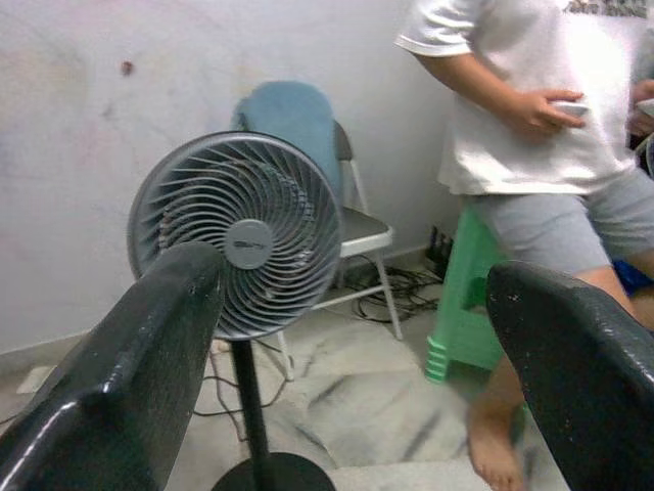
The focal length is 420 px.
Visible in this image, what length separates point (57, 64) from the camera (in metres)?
1.053

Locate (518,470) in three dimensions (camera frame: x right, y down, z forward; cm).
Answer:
(40.8, 48.6, 90.9)

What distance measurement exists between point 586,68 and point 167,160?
0.825 metres

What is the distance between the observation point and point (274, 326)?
21.32 inches

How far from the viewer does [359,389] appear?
1168 millimetres

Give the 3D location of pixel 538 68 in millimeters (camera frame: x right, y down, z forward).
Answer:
(417, -364, 836)

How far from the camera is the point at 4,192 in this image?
109.0 cm

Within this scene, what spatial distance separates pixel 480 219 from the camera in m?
1.007

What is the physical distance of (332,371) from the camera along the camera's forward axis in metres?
1.232

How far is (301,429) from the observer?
1044 millimetres

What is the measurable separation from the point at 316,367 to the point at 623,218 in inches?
34.27

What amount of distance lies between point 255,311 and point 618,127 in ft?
2.783

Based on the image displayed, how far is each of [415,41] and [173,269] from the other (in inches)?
36.36

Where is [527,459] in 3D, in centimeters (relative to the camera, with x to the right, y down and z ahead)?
(45.7, 49.4, 96.8)

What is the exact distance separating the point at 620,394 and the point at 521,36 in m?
0.954

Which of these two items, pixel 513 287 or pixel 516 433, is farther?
pixel 516 433

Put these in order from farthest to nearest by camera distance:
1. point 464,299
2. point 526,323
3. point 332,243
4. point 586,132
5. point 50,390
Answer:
point 464,299 → point 586,132 → point 332,243 → point 526,323 → point 50,390

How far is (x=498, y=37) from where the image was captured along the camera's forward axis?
0.854 m

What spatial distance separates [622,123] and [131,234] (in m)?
0.970

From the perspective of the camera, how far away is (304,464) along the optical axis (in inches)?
36.69

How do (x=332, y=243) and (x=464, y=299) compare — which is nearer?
(x=332, y=243)

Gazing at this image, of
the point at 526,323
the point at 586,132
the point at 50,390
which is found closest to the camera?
the point at 50,390

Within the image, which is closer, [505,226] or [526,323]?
[526,323]
